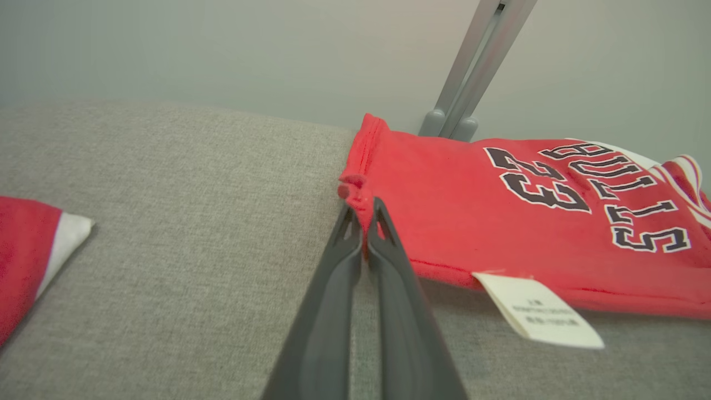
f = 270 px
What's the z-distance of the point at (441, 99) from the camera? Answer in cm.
51.9 cm
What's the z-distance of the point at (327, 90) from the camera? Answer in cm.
51.8 cm
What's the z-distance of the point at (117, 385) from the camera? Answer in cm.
10.5 cm
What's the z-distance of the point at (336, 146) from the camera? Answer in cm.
23.0 cm
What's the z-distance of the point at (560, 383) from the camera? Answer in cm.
13.3 cm
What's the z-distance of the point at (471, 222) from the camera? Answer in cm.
17.7 cm
